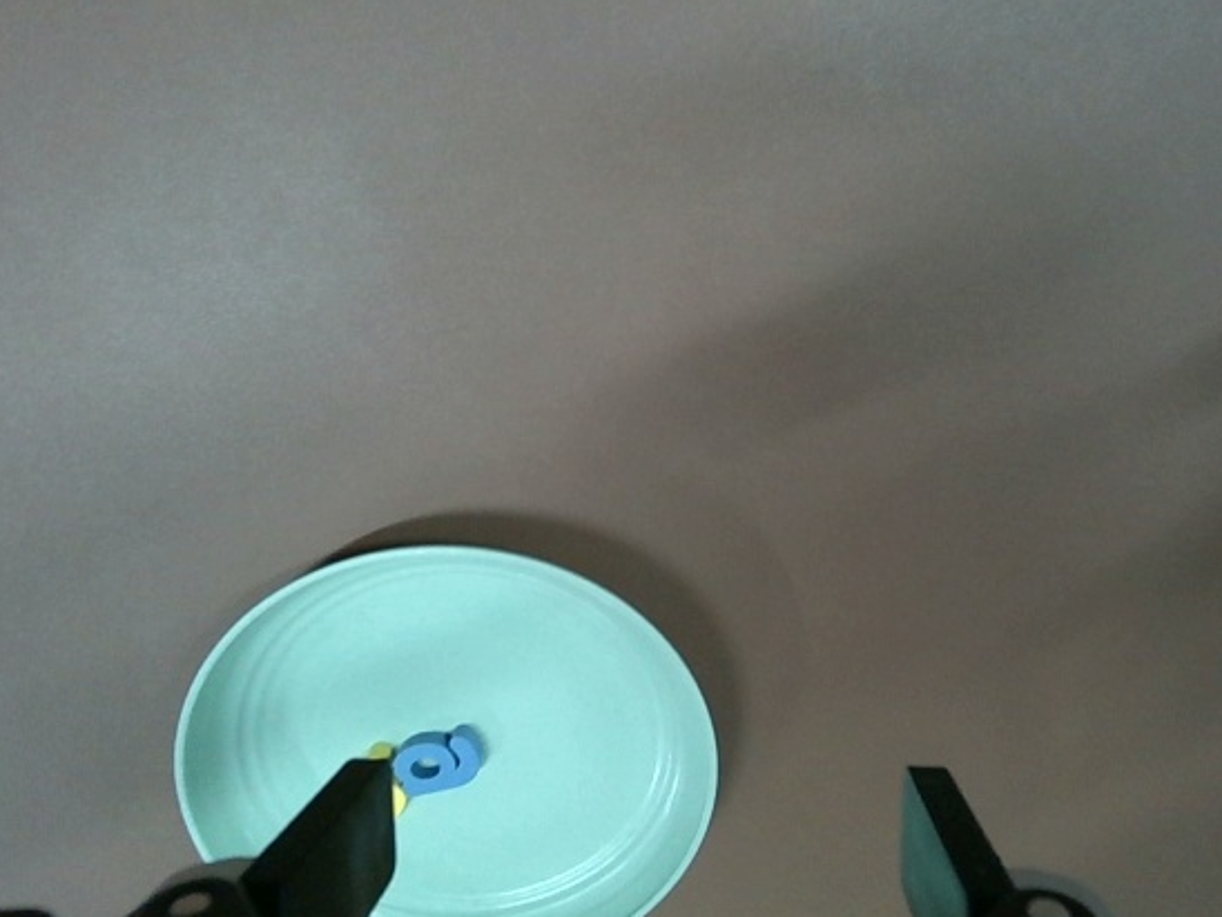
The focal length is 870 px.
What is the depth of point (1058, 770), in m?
0.393
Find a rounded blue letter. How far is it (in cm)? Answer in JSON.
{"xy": [442, 761], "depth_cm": 33.8}
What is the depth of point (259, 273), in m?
0.283
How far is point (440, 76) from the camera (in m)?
0.270
